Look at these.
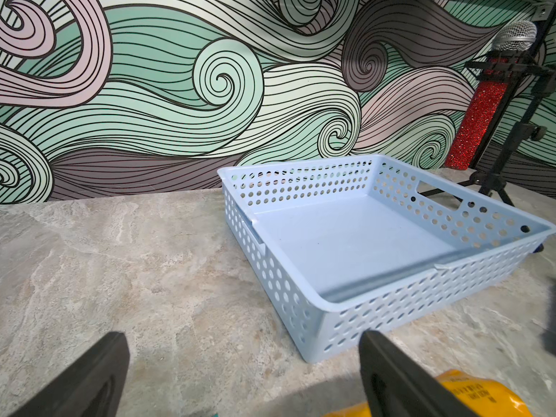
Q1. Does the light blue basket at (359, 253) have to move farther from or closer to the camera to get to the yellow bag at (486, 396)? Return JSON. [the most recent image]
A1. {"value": "closer"}

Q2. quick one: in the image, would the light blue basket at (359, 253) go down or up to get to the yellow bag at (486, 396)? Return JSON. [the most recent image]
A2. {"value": "down"}

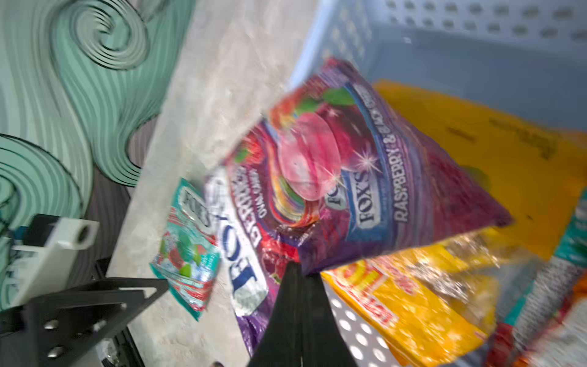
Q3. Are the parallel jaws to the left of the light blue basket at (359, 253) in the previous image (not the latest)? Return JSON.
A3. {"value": true}

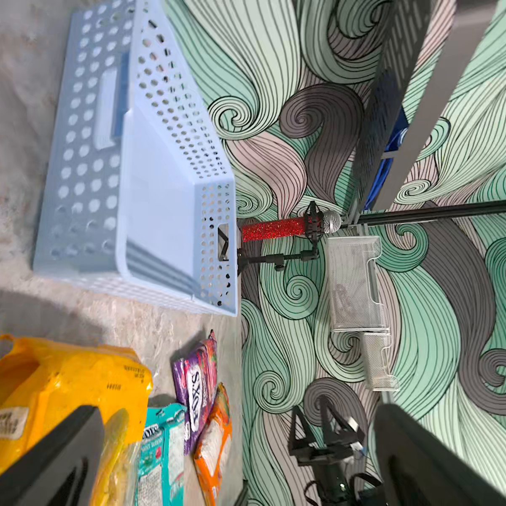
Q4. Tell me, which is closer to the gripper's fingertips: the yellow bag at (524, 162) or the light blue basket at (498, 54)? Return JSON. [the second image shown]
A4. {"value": "yellow bag"}

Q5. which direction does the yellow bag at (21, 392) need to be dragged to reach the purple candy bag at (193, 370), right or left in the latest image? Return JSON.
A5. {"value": "right"}

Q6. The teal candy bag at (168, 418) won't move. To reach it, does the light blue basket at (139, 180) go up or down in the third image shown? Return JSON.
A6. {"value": "down"}

